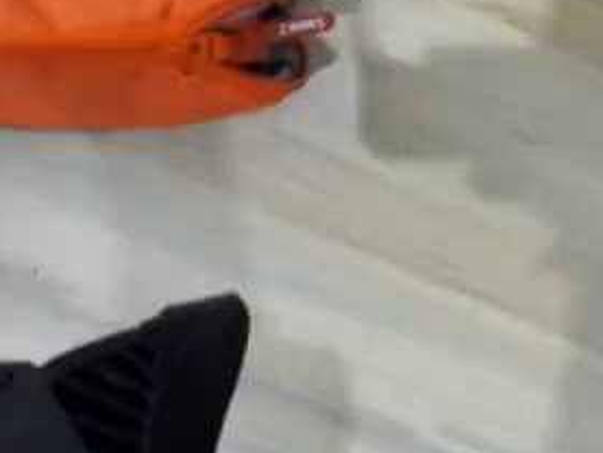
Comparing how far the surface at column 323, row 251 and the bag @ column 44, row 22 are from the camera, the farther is the surface at column 323, row 251.
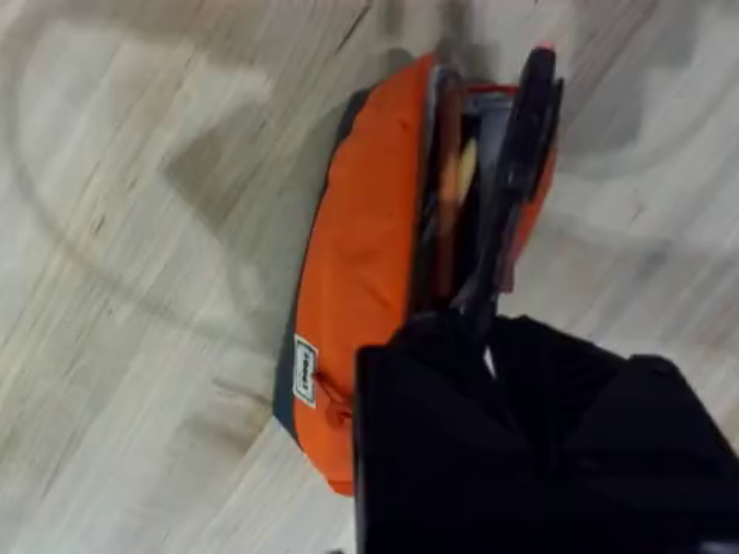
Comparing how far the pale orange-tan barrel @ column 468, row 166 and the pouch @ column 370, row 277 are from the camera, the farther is the pale orange-tan barrel.
